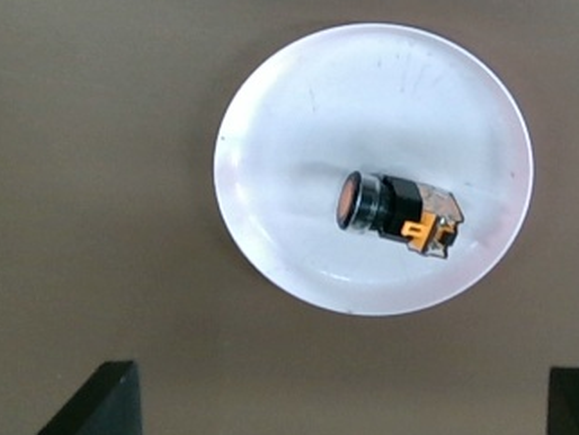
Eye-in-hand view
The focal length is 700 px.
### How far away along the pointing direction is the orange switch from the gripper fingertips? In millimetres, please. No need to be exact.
228

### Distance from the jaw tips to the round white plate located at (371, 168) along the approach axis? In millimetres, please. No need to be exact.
261

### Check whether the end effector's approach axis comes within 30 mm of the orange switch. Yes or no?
yes

